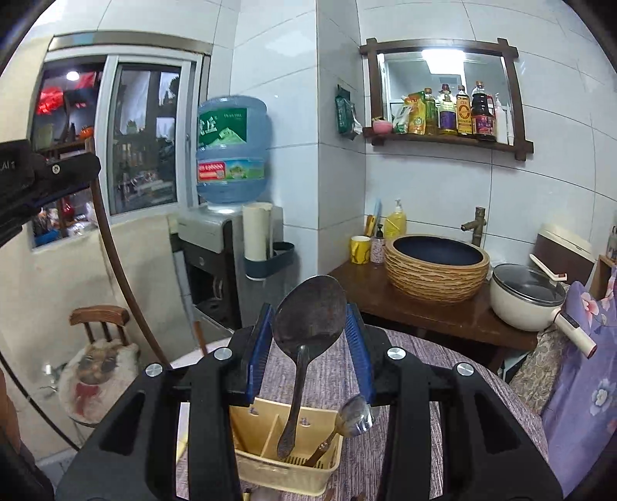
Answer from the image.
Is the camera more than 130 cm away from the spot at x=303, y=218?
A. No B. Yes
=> A.
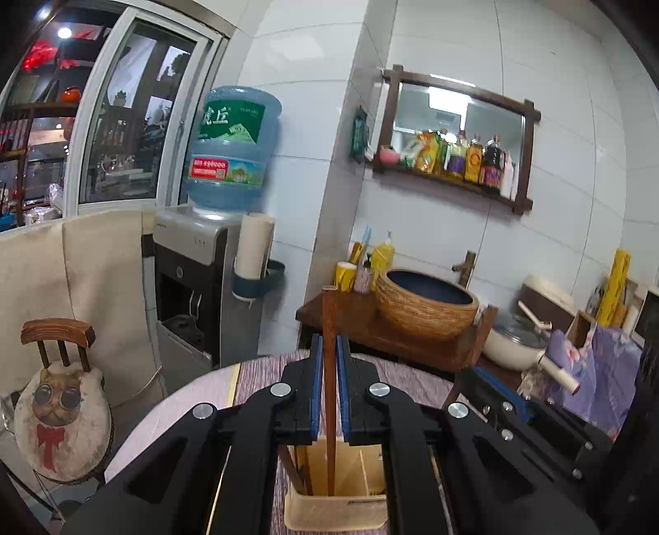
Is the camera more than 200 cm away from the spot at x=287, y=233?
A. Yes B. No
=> B.
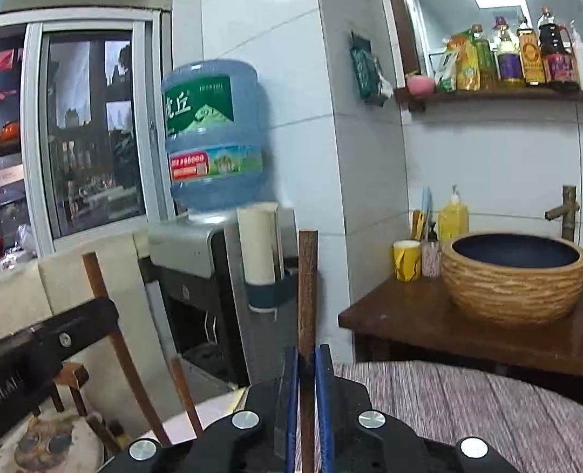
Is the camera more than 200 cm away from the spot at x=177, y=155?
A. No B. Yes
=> A.
